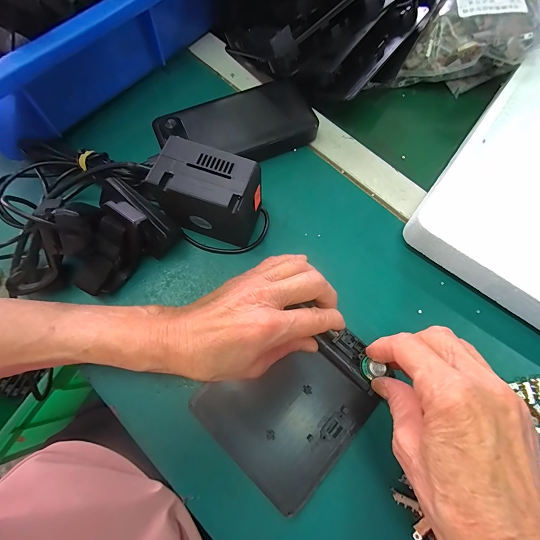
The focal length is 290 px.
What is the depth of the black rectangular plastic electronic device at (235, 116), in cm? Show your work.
Edges: (161, 147), (306, 102)
True size ≈ 15.5 cm
Size in pixels = sqrt((306 - 161)^2 + (147 - 102)^2) = 152 px
Distance = focal length * true size / size in pixels = 290 * 15.5 / 152 = 29.6 cm
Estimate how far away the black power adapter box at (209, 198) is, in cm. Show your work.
Edges: (147, 174), (259, 212)
True size ≈ 10.0 cm
Size in pixels = sqrt((259 - 147)^2 + (212 - 174)^2) = 118 px
Distance = focal length * true size / size in pixels = 290 * 10.0 / 118 = 24.6 cm
